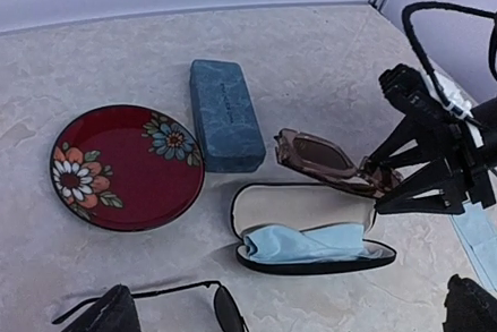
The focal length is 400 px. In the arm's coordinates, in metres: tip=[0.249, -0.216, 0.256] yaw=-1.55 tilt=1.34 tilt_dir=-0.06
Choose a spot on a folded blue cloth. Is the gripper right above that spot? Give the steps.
Folded blue cloth: at (303, 241)
Going straight down, the gripper lands: below the image
Offset right in the image ≈ 0.092 m
Offset up in the image ≈ 0.163 m
Image right, in the arm's axes = (cos(yaw), sin(yaw)) = (cos(-1.55), sin(-1.55)) = (0.021, -1.000)
Image up, in the arm's axes = (-sin(yaw), cos(yaw)) = (1.000, 0.021)
Move = offset right × image right + offset up × image up = 0.092 × (0.021, -1.000) + 0.163 × (1.000, 0.021) = (0.165, -0.089) m
Target = tip + move = (0.249, -0.216) + (0.165, -0.089) = (0.414, -0.305) m
Length of the move = √(0.165² + (-0.089)²) = 0.187 m
Lined up (within 0.02 m)? 0.187 ≥ 0.02, so no
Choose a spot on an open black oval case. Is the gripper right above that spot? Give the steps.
Open black oval case: at (264, 202)
Going straight down, the gripper lands: below the image
Offset right in the image ≈ 0.052 m
Offset up in the image ≈ 0.206 m
Image right, in the arm's axes = (cos(yaw), sin(yaw)) = (cos(-1.55), sin(-1.55)) = (0.021, -1.000)
Image up, in the arm's axes = (-sin(yaw), cos(yaw)) = (1.000, 0.021)
Move = offset right × image right + offset up × image up = 0.052 × (0.021, -1.000) + 0.206 × (1.000, 0.021) = (0.207, -0.048) m
Target = tip + move = (0.249, -0.216) + (0.207, -0.048) = (0.456, -0.264) m
Length of the move = √(0.207² + (-0.048)²) = 0.212 m
Lined up (within 0.02 m)? 0.212 ≥ 0.02, so no
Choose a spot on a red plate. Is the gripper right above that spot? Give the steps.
Red plate: at (126, 166)
Going straight down, the gripper lands: below the image
Offset right in the image ≈ -0.094 m
Offset up in the image ≈ 0.219 m
Image right, in the arm's axes = (cos(yaw), sin(yaw)) = (cos(-1.55), sin(-1.55)) = (0.021, -1.000)
Image up, in the arm's axes = (-sin(yaw), cos(yaw)) = (1.000, 0.021)
Move = offset right × image right + offset up × image up = -0.094 × (0.021, -1.000) + 0.219 × (1.000, 0.021) = (0.217, 0.099) m
Target = tip + move = (0.249, -0.216) + (0.217, 0.099) = (0.466, -0.117) m
Length of the move = √(0.217² + 0.099²) = 0.239 m
Lined up (within 0.02 m)? 0.239 ≥ 0.02, so no
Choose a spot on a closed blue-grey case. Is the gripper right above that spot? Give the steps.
Closed blue-grey case: at (225, 115)
Going straight down, the gripper lands: below the image
Offset right in the image ≈ -0.003 m
Offset up in the image ≈ 0.300 m
Image right, in the arm's axes = (cos(yaw), sin(yaw)) = (cos(-1.55), sin(-1.55)) = (0.021, -1.000)
Image up, in the arm's axes = (-sin(yaw), cos(yaw)) = (1.000, 0.021)
Move = offset right × image right + offset up × image up = -0.003 × (0.021, -1.000) + 0.300 × (1.000, 0.021) = (0.300, 0.009) m
Target = tip + move = (0.249, -0.216) + (0.300, 0.009) = (0.549, -0.207) m
Length of the move = √(0.300² + 0.009²) = 0.300 m
Lined up (within 0.02 m)? 0.300 ≥ 0.02, so no
